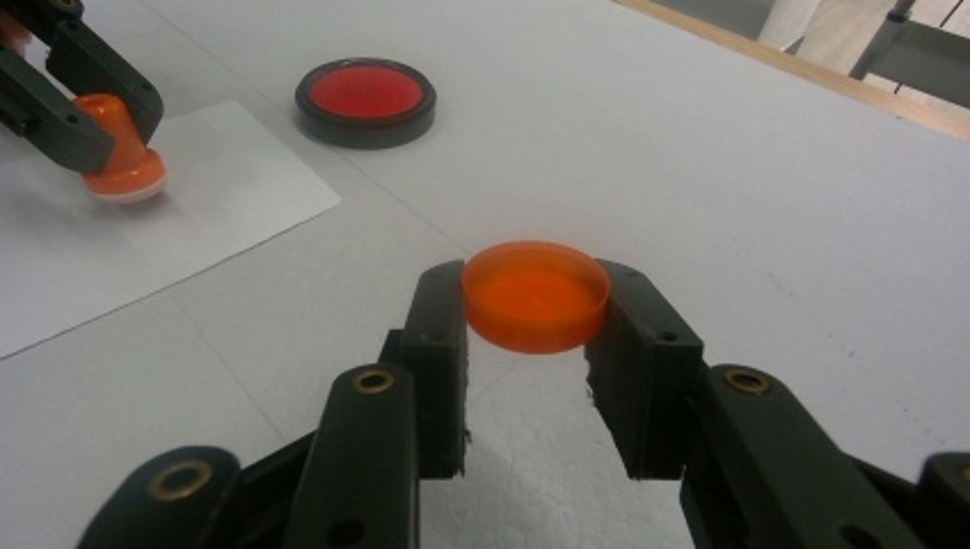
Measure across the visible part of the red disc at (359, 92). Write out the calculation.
True span ≈ 5.5 cm
Opposite edges: (309, 92), (422, 92)
Span in pixels = 422 - 309 = 113 px
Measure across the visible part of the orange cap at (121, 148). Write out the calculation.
True span ≈ 3.5 cm
Opposite edges: (117, 99), (127, 201)
Span in pixels = sqrt((127 - 117)^2 + (201 - 99)^2) = 102 px
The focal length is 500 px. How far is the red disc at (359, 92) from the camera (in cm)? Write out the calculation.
Distance from the camera = focal length * true span / span in pixels = 500 * 5.5 / 113 = 24.3 cm
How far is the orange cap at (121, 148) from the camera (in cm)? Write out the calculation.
Distance from the camera = focal length * true span / span in pixels = 500 * 3.5 / 102 = 17.2 cm
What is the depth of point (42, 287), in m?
0.17
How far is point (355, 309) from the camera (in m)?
0.17
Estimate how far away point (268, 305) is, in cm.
16.9
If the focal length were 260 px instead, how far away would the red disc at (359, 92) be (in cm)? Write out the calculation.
Distance from the camera = focal length * true span / span in pixels = 260 * 5.5 / 113 = 12.7 cm
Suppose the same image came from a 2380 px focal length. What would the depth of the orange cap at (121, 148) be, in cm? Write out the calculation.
Distance from the camera = focal length * true span / span in pixels = 2380 * 3.5 / 102 = 81.7 cm
